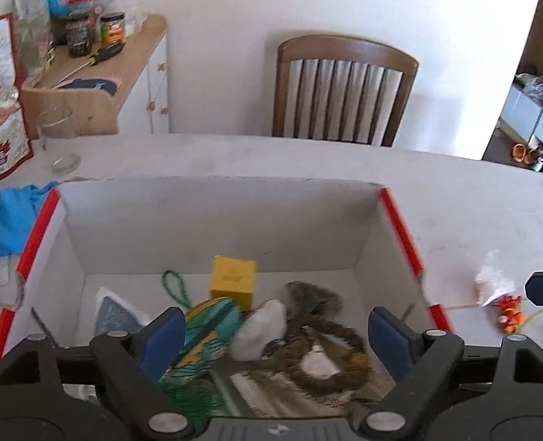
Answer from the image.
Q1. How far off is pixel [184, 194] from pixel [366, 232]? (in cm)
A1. About 16.5 centimetres, straight-line.

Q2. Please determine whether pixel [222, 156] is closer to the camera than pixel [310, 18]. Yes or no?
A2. Yes

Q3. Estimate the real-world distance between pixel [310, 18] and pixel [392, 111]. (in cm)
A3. approx 40.0 centimetres

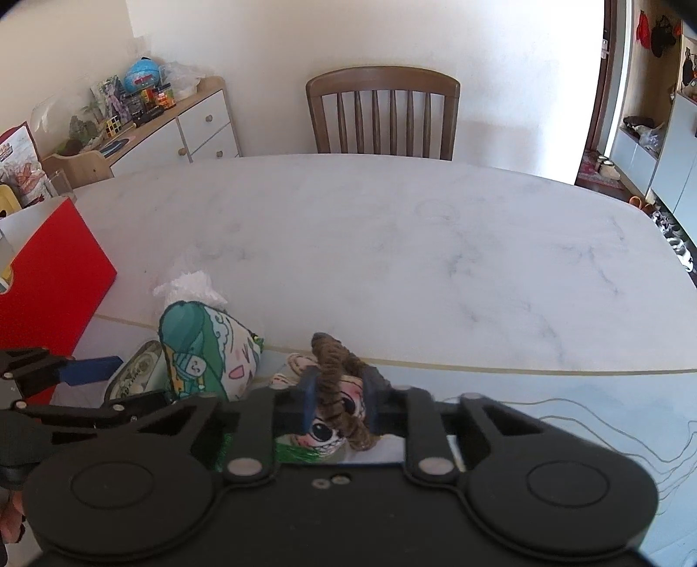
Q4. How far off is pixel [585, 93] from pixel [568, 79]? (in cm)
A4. About 8.3 centimetres, straight-line.

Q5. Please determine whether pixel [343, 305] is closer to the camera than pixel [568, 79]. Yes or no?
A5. Yes

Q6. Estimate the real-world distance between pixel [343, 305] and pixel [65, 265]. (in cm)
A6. approx 26.3 centimetres

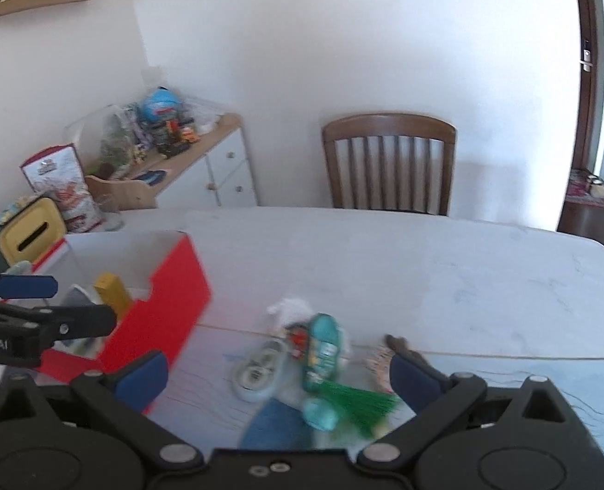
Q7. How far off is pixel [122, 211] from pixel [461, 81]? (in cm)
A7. About 110.5 centimetres, straight-line.

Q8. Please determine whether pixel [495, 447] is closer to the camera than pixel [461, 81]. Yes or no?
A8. Yes

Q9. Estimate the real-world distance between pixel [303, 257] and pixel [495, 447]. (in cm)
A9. approx 48.1 centimetres

